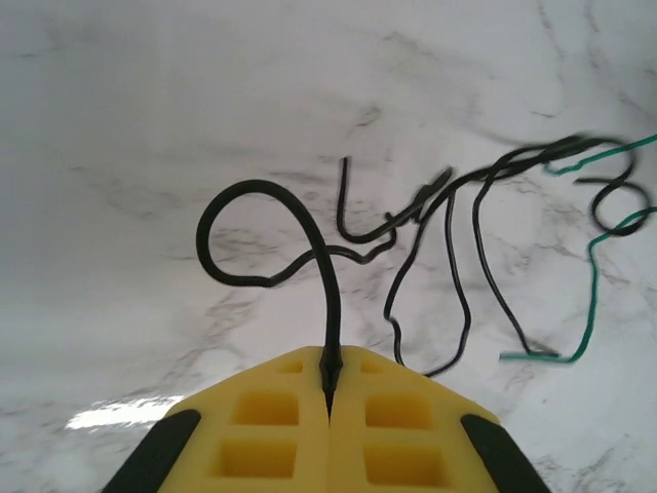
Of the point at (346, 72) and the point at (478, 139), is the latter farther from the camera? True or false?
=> True.
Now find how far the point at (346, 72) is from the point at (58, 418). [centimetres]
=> About 17.3 cm.
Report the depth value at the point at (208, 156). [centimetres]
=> About 15.2 cm.
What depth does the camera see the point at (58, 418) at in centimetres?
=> About 14.1 cm.
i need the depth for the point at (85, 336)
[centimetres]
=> About 14.2 cm.
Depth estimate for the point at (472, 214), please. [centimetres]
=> About 20.0 cm.
